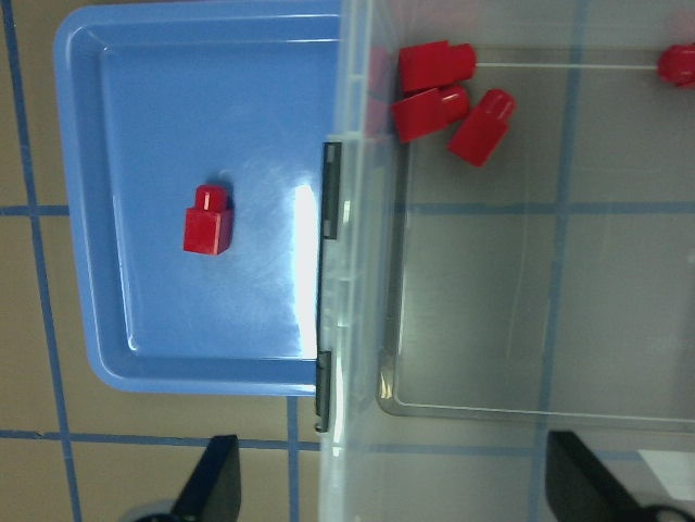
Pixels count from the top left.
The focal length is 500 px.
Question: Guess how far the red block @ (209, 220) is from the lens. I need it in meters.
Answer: It's about 0.426 m away.

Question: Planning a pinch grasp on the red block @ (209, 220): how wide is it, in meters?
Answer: Around 0.040 m across.

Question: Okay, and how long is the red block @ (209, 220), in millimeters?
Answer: I'd guess 59 mm.

